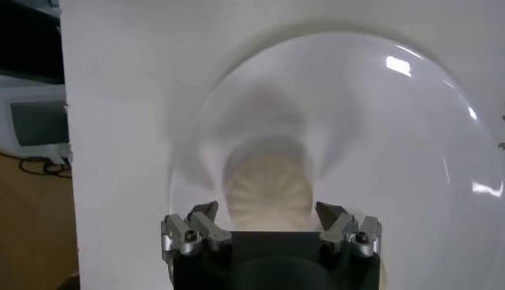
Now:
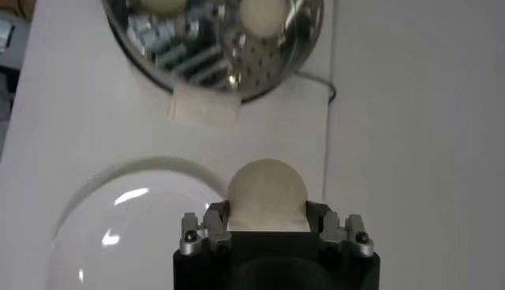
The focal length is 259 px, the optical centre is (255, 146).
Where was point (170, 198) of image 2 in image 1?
[343, 90]
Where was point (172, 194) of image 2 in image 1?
[346, 82]
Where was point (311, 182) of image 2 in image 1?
out of view
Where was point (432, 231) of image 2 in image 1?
out of view
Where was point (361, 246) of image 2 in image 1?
on the gripper
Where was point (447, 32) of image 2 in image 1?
out of view
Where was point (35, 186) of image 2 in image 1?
[122, 103]
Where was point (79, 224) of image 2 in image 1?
[202, 156]
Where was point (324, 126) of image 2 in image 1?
out of view
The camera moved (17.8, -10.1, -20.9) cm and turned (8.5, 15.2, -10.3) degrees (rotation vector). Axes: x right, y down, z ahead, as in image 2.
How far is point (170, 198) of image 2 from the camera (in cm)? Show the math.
In image 1: (343, 90)
Lens distortion: small
Without the rotation = (343, 90) rotated by (-8.5, -15.2, 10.3) degrees = (275, 141)
Disparity in x = 275 - 170 = 105 px
Pixels from centre = 275 - 255 = 20 px
Depth = (focal length * move right - pixels from centre * move ahead) / disparity = (259 * 17.8 - 20 * (-20.9)) / 105 = (4610.2 - (-418)) / 105 = 5028.2 / 105 = 47.9 cm
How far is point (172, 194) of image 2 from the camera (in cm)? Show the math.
In image 1: (346, 82)
Lens distortion: small
Without the rotation = (346, 82) rotated by (-8.5, -15.2, 10.3) degrees = (279, 134)
Disparity in x = 279 - 172 = 107 px
Pixels from centre = 279 - 255 = 24 px
Depth = (focal length * move right - pixels from centre * move ahead) / disparity = (259 * 17.8 - 24 * (-20.9)) / 107 = (4610.2 - (-501.6)) / 107 = 5111.8 / 107 = 47.8 cm
